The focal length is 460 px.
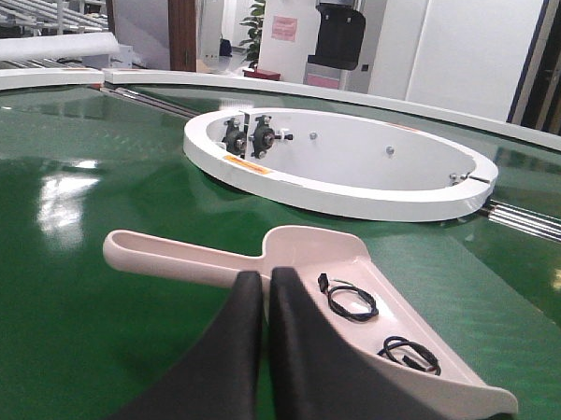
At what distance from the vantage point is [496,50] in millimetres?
3328

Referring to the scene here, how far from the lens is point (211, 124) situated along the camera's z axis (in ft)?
2.994

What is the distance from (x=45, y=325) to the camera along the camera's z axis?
360 mm

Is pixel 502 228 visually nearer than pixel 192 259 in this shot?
No

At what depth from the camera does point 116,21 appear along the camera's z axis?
2082mm

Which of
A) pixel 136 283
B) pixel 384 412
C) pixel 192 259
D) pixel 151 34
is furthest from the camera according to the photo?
pixel 151 34

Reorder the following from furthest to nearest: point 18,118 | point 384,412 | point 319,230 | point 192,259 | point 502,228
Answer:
point 18,118 → point 502,228 → point 319,230 → point 192,259 → point 384,412

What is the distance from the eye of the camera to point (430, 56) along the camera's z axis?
11.756 ft

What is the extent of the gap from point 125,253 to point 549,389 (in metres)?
0.348

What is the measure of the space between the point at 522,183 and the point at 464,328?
636 mm

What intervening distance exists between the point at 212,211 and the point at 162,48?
1.579 metres

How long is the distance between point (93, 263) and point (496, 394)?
14.08 inches

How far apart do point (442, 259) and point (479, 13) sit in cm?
335.3

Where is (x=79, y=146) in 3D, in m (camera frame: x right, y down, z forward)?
(-0.339, -0.108, 0.766)

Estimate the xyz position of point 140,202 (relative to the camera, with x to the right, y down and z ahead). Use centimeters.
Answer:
(-18.2, -1.0, 59.7)

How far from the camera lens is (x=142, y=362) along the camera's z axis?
0.342 metres

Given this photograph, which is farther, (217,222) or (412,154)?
(412,154)

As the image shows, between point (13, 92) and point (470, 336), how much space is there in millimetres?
1078

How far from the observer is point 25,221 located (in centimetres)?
50.5

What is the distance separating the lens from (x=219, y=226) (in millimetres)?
568

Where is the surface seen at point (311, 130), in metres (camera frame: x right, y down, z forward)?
(0.080, -0.205, 1.178)

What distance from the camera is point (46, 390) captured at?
0.305 m

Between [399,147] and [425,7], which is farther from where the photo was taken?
[425,7]
